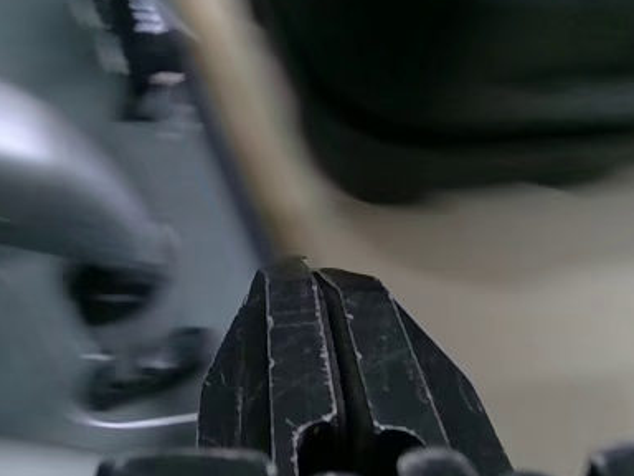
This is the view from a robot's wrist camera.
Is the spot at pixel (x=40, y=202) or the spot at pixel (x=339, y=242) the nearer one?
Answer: the spot at pixel (x=339, y=242)
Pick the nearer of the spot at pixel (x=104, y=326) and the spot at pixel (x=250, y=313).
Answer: the spot at pixel (x=250, y=313)
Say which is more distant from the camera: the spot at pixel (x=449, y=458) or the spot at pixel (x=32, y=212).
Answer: the spot at pixel (x=32, y=212)
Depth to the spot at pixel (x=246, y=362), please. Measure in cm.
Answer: about 7.1 centimetres
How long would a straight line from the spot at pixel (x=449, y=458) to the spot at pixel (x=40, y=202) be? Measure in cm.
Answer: about 37.3 centimetres
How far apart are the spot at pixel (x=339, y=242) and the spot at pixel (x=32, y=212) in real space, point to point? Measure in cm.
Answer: about 30.1 centimetres
